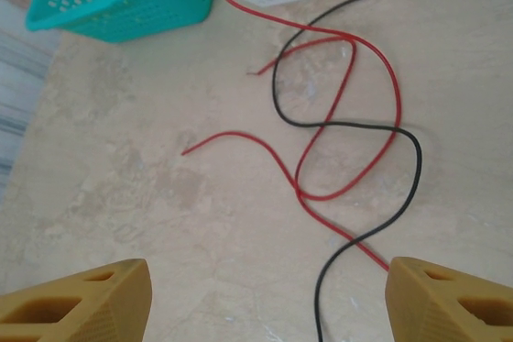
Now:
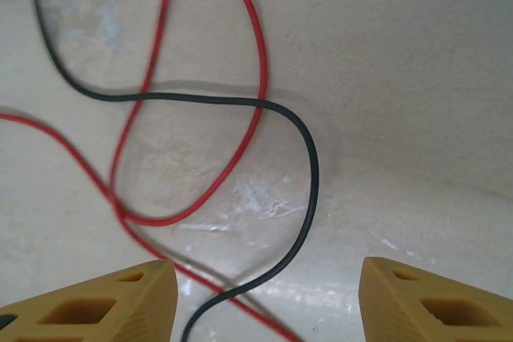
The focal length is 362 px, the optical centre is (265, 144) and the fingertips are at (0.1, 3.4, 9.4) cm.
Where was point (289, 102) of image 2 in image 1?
[412, 129]
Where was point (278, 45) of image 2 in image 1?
[409, 100]
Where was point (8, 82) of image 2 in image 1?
[246, 117]
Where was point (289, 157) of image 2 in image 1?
[409, 162]
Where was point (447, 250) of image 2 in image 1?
[511, 223]
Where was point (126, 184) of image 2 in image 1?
[304, 176]
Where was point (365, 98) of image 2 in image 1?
[460, 129]
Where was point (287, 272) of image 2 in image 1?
[398, 232]
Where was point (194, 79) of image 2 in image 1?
[356, 117]
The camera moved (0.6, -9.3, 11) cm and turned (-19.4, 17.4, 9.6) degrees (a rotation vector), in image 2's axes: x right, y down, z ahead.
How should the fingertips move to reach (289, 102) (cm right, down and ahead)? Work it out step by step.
Same point in image 1: (412, 129)
Lens distortion: small
With the camera's turn undone = (412, 129) rotated by (19.4, -17.4, -9.6) degrees = (286, -11)
Parallax in y = -11 - 102 = -113 px
Pixels from centre = -11 - 144 = -155 px
Depth = (focal length * move down - pixels from centre * move ahead) / parallax = (362 * (-9.3) - (-155) * 11) / (-113) = (-3366.6 - (-1705)) / (-113) = -1661.6 / (-113) = 14.7 cm
Right of the camera = (x - centre x) * depth / focal length = (289 - 265) * 14.7 / 362 = 1.0 cm
Down from the camera = (y - centre y) * depth / focal length = (102 - 144) * 14.7 / 362 = -1.7 cm
From the fingertips = (right, down, depth) - fingertips = (1.0, -1.7, 14.7) - (0.1, 3.4, 9.4) = (0.9, -5.1, 5.3) cm
Between the fingers? no
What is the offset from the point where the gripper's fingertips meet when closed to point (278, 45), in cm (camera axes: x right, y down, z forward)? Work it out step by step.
Same point in image 1: (409, 100)
Lens distortion: small
With the camera's turn undone = (409, 100) rotated by (19.4, -17.4, -9.6) degrees = (280, -43)
Parallax in y = -43 - 45 = -88 px
Pixels from centre = -43 - 144 = -187 px
Depth = (focal length * move down - pixels from centre * move ahead) / parallax = (362 * (-9.3) - (-187) * 11) / (-88) = (-3366.6 - (-2057)) / (-88) = -1309.6 / (-88) = 14.9 cm
Right of the camera = (x - centre x) * depth / focal length = (278 - 265) * 14.9 / 362 = 0.5 cm
Down from the camera = (y - centre y) * depth / focal length = (45 - 144) * 14.9 / 362 = -4.1 cm
From the fingertips = (right, down, depth) - fingertips = (0.5, -4.1, 14.9) - (0.1, 3.4, 9.4) = (0.4, -7.5, 5.5) cm
Between the fingers? no
